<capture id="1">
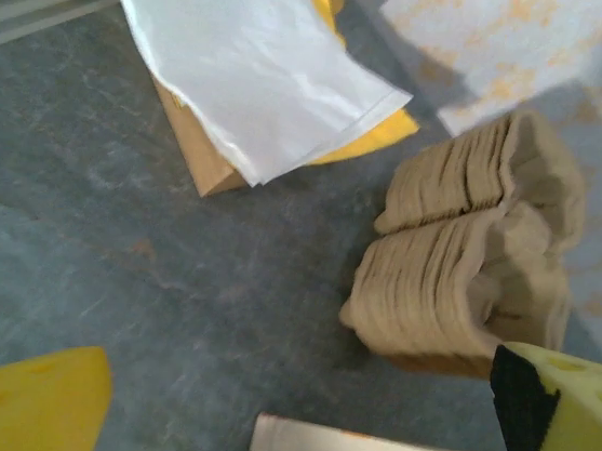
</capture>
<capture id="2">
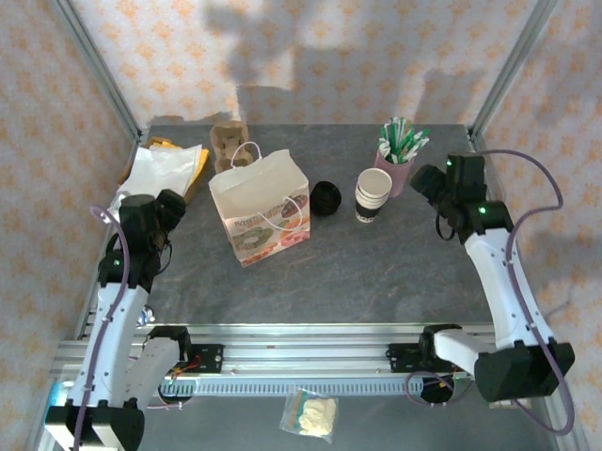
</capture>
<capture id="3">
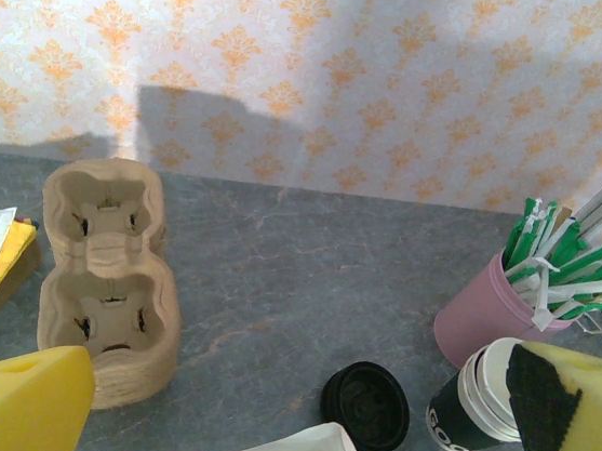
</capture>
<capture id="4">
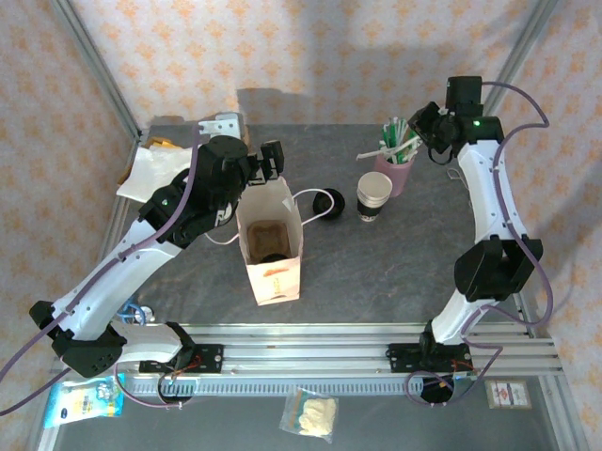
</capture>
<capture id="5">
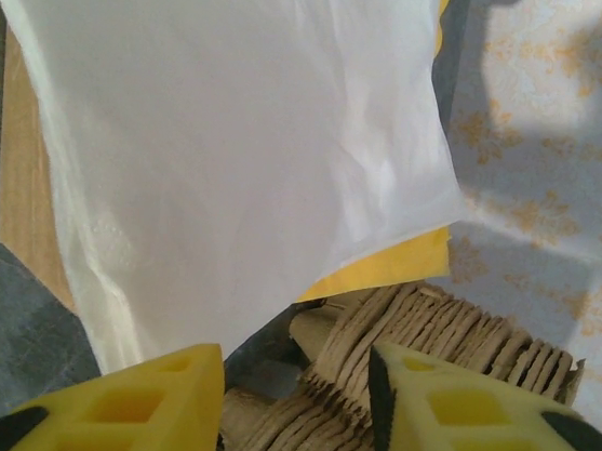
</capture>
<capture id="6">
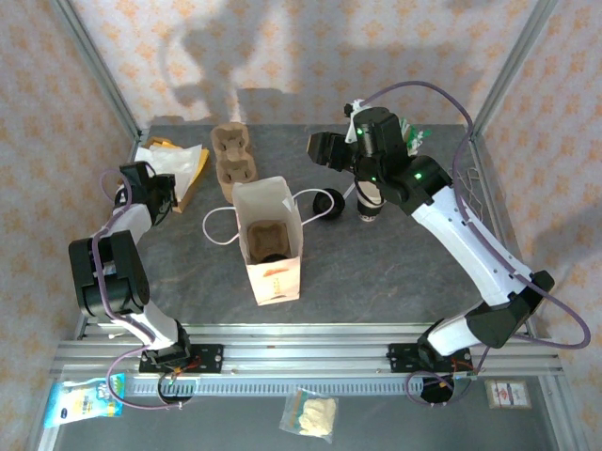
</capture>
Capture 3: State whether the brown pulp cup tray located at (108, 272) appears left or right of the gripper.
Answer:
Left.
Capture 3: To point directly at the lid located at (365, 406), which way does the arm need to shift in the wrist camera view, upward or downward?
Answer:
Down.
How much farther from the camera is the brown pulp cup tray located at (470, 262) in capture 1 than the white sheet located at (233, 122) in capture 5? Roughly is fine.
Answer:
152 millimetres.
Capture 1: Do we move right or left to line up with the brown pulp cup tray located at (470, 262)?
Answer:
Right.
